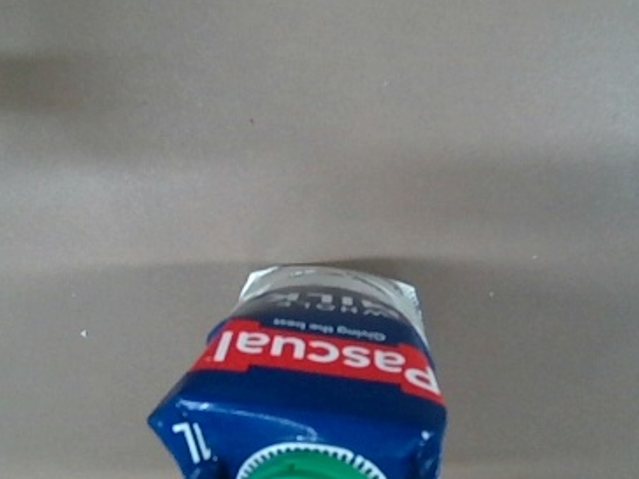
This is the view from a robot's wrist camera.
Where along the depth axis is the spot at pixel x=16, y=86, counting from the camera, in cm? Leave out the unit.
Answer:
30.1
What is the distance between the spot at pixel x=241, y=27 and the spot at pixel x=13, y=2, measured point to point, in cm? Leave out the unit.
Answer:
9.8
Which sits further from the lens, the spot at pixel x=297, y=406 or the spot at pixel x=13, y=2?
Answer:
spot at pixel x=13, y=2
How far is the spot at pixel x=297, y=406 away from the spot at pixel x=60, y=243, in cm? Leave out the unit.
Answer:
21.4
